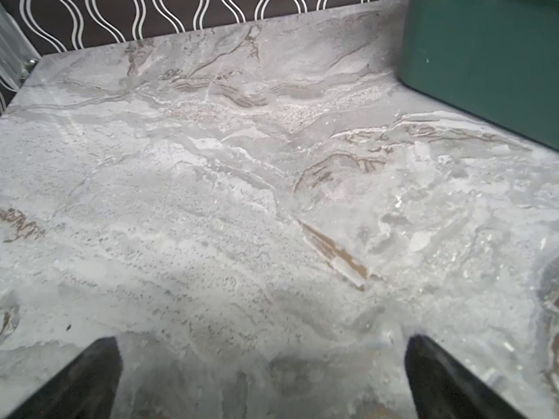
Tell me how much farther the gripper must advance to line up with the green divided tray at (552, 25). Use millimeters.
111 millimeters
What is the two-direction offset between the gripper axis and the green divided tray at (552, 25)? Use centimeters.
15.2 centimeters right and 8.7 centimeters up
